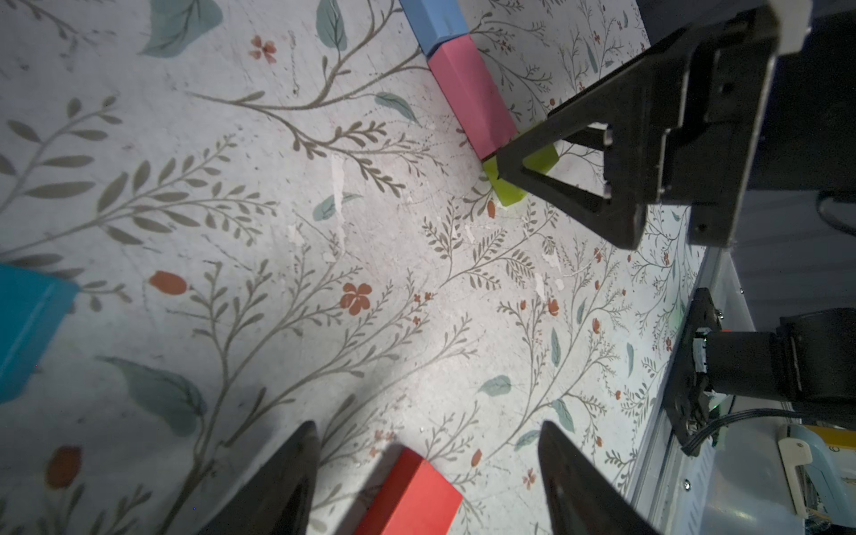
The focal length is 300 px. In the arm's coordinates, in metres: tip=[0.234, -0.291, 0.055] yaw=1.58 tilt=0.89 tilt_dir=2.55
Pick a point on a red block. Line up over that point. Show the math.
Red block: pixel (412, 495)
Spot straight below the gripper: (373, 413)
Error right in the image ≈ 0.011 m
Error up in the image ≈ -0.027 m
Image right, in the arm's axes = (cos(yaw), sin(yaw)) = (cos(1.58), sin(1.58)) = (-0.009, 1.000)
Image up, in the arm's axes = (-sin(yaw), cos(yaw)) = (-1.000, -0.009)
Move = error right · image right + error up · image up = 0.011 · (-0.009, 1.000) + (-0.027) · (-1.000, -0.009) = (0.027, 0.011) m
New position = tip + move = (0.234, -0.291) + (0.027, 0.011) = (0.261, -0.280) m
Distance to move = √(0.027² + 0.011²) = 0.029 m
Already lined up (within 0.02 m)? 0.029 ≥ 0.02, so no
